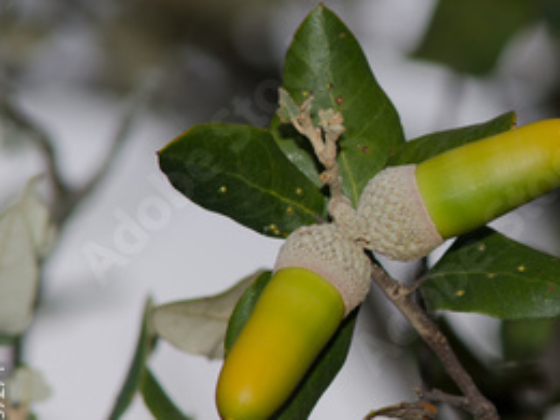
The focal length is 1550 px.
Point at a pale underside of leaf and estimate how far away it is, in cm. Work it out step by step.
Pixel: (199, 322)
Edge pixels: (160, 337), (259, 272)
Size in pixels = sqrt((259 - 160)^2 + (337 - 272)^2) = 118 px
True size ≈ 2.0 cm
Depth = focal length * true size / size in pixels = 1550 * 2.0 / 118 = 26.3 cm
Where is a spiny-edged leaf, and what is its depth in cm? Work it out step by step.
Pixel: (343, 93)
Edge pixels: (309, 14), (378, 171)
Size in pixels = sqrt((378 - 309)^2 + (171 - 14)^2) = 171 px
True size ≈ 2.6 cm
Depth = focal length * true size / size in pixels = 1550 * 2.6 / 171 = 23.6 cm
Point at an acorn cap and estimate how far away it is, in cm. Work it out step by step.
Pixel: (328, 259)
Edge pixels: (289, 235), (367, 285)
Size in pixels = sqrt((367 - 289)^2 + (285 - 235)^2) = 93 px
True size ≈ 1.3 cm
Depth = focal length * true size / size in pixels = 1550 * 1.3 / 93 = 21.7 cm
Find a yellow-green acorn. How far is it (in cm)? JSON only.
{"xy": [470, 186], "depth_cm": 21.9}
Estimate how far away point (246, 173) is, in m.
0.227
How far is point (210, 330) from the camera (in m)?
0.266
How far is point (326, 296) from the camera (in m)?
0.217
